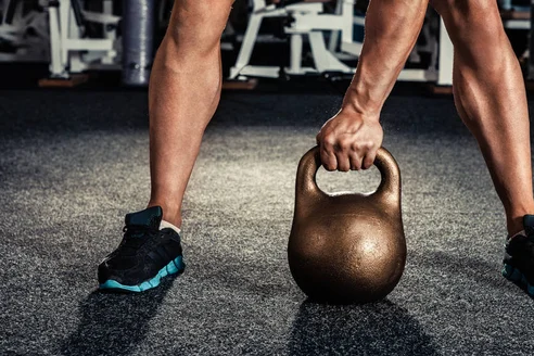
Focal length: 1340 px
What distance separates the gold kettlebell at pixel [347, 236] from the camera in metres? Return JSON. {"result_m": 2.27}
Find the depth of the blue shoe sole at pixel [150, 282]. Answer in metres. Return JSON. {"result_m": 2.45}
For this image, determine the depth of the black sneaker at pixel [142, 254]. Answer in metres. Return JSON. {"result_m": 2.47}
